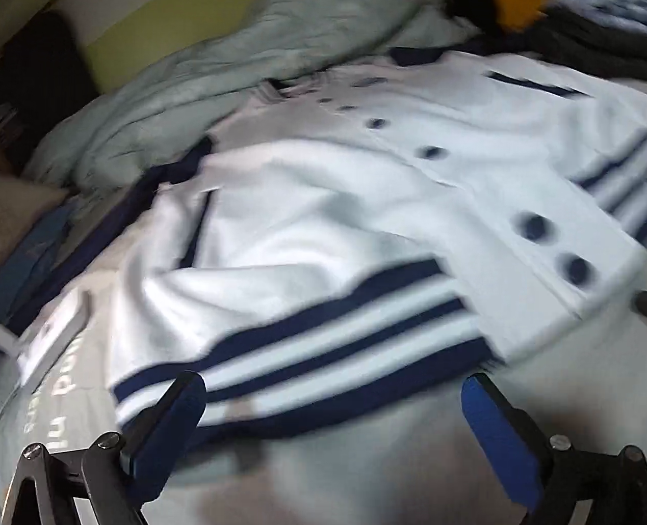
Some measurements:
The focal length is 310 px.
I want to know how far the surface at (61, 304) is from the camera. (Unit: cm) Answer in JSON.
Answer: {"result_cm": 26.2}
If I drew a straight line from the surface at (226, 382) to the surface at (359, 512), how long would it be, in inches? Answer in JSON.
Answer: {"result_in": 3.1}
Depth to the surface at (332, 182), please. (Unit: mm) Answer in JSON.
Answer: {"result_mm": 230}
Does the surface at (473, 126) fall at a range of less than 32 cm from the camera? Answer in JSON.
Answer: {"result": true}
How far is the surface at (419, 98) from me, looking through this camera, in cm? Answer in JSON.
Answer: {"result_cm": 31.4}
